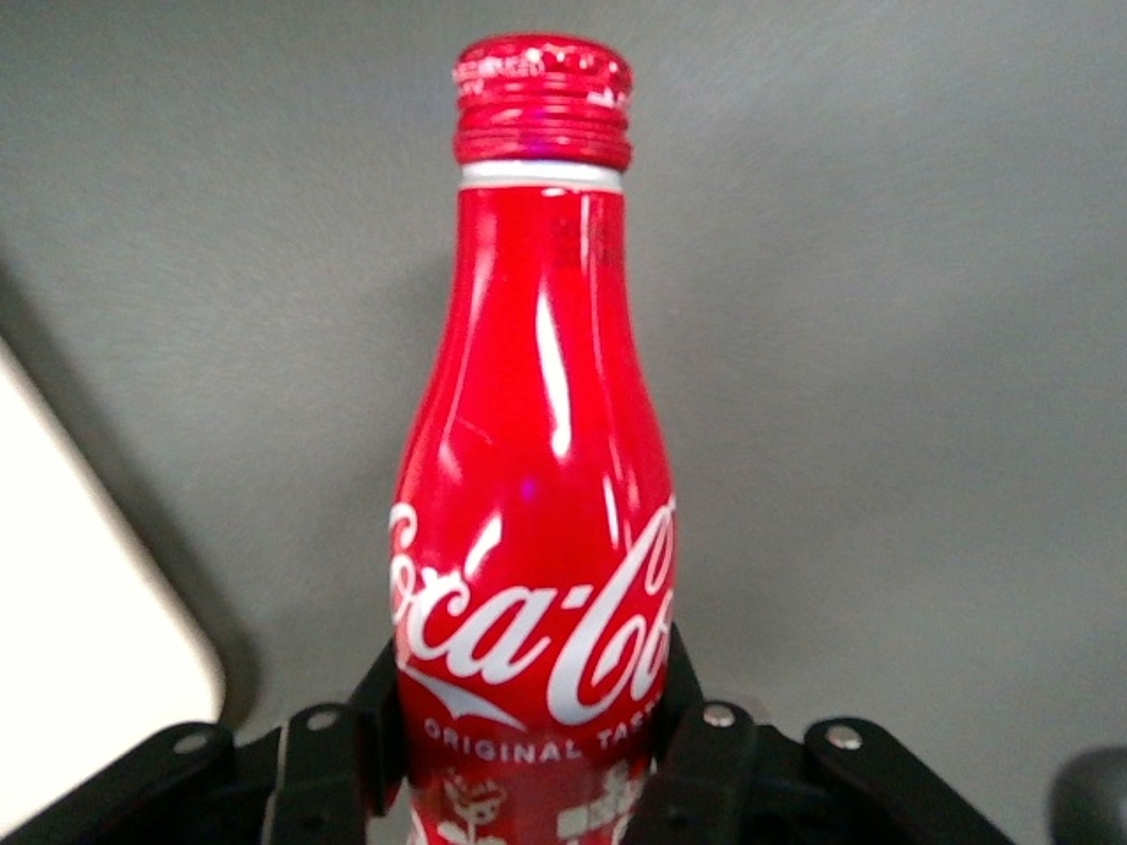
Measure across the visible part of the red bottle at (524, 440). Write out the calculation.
Real span ~ 4.1 cm
Endpoints: (411, 440), (659, 440)
Span in pixels = 659 - 411 = 248 px
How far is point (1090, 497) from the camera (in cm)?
23.2
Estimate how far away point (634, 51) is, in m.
0.193
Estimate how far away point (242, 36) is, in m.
0.186
